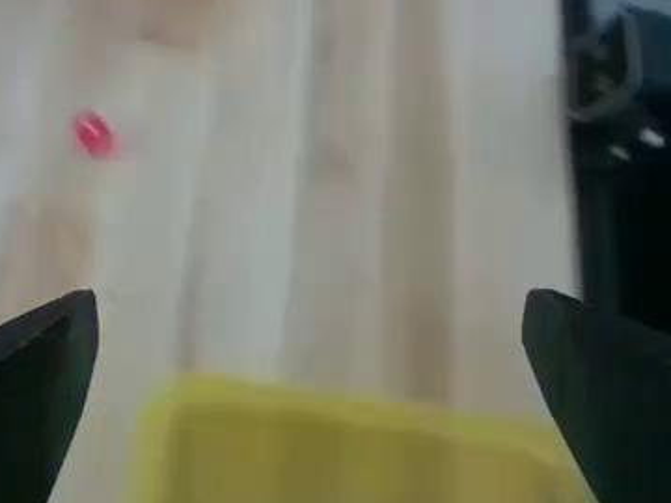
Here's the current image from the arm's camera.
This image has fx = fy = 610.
Input: How big is the gap between the gripper tips and the yellow bin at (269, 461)?
Output: About 17.0 centimeters.
